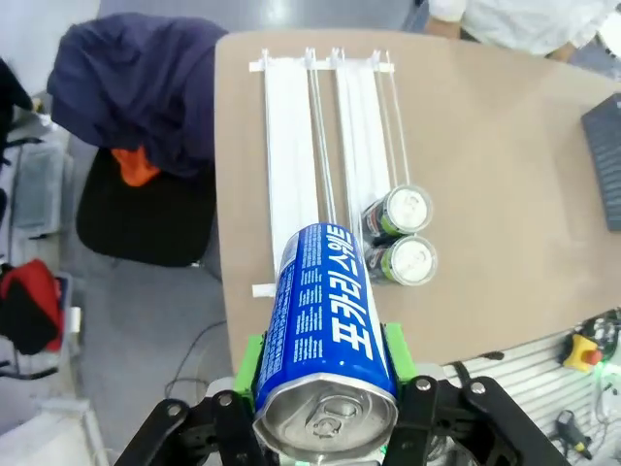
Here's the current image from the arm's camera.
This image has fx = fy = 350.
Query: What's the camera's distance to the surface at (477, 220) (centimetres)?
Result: 54.8 cm.
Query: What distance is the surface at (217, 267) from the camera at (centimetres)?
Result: 137.5 cm.
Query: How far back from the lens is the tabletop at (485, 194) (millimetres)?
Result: 555 mm.
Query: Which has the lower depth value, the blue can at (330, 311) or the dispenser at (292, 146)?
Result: The blue can.
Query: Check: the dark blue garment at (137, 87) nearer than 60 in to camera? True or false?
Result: True.
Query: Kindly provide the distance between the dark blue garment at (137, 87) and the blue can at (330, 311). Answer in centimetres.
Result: 89.5 cm.
